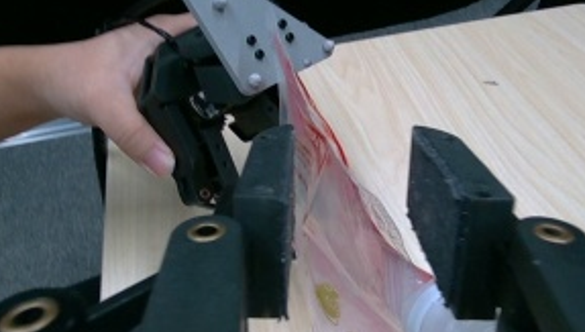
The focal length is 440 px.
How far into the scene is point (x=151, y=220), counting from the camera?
13.9 in

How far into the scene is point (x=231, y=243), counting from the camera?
2.7 in

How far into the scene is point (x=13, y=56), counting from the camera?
11.0 in

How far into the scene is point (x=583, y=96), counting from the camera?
16.6 in

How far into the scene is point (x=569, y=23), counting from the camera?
19.8 in

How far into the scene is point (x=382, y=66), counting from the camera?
18.3 in

